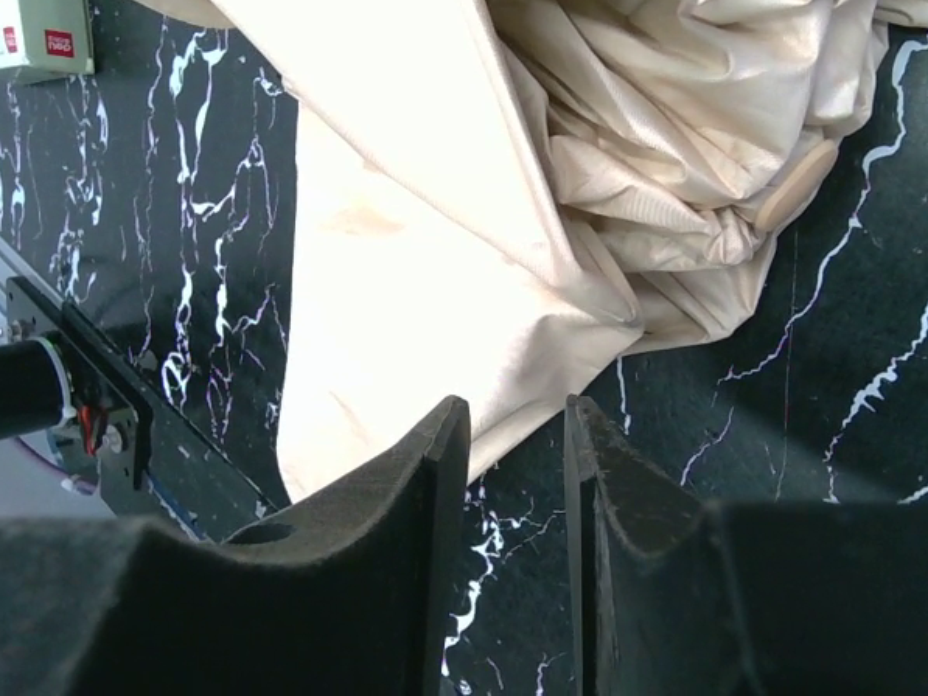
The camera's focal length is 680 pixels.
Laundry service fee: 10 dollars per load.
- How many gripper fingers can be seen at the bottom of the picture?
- There are two gripper fingers.
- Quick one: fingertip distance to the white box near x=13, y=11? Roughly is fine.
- Around 38 centimetres.
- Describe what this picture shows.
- A dark two-fingered gripper points at a crumpled cream cloth lying on a black surface with white marble veins, with a small box and some dark mechanical parts at the left.
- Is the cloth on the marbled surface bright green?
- No, it's cream coloured.
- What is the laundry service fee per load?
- 10 dollars
